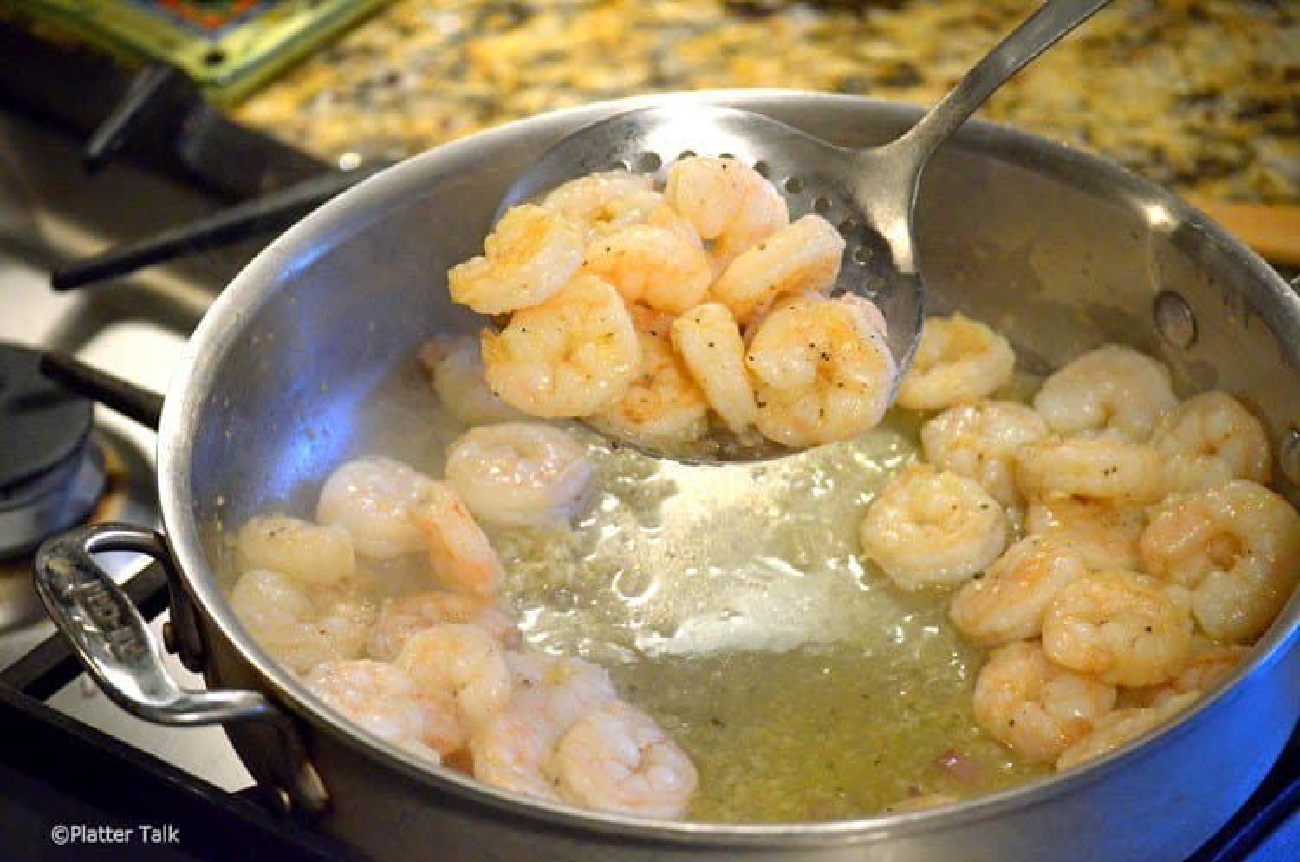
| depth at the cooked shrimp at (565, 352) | 26 in |
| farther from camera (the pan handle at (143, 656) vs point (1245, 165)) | point (1245, 165) |
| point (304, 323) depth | 28 in |
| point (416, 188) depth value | 29 in |
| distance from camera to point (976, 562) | 27 in |
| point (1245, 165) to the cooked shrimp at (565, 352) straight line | 13 in |
